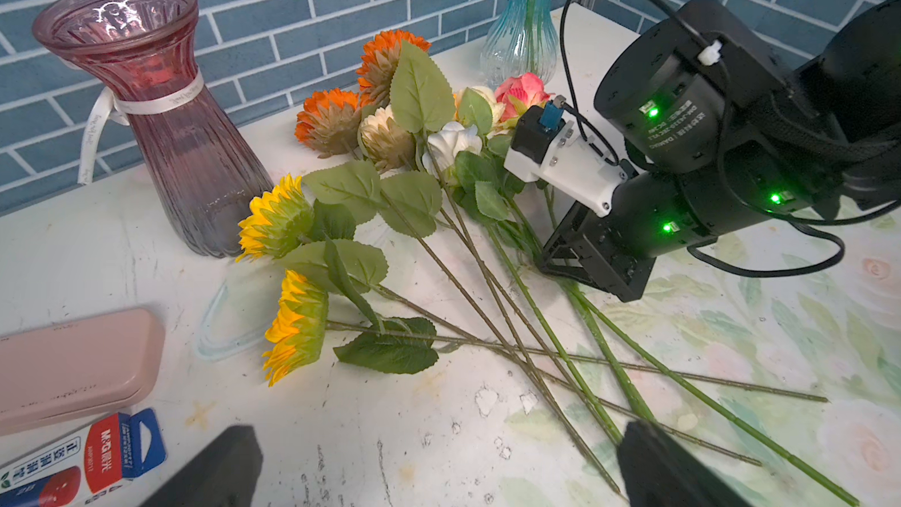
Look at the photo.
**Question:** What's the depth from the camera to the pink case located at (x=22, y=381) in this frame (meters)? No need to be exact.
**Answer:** 0.29 meters

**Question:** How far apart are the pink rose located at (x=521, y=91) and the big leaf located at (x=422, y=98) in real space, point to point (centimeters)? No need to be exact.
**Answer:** 14 centimeters

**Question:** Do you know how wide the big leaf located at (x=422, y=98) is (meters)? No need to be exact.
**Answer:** 0.06 meters

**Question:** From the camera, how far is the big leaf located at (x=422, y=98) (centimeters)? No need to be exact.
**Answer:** 40 centimeters

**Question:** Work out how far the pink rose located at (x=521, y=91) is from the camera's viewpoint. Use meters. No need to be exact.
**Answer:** 0.47 meters

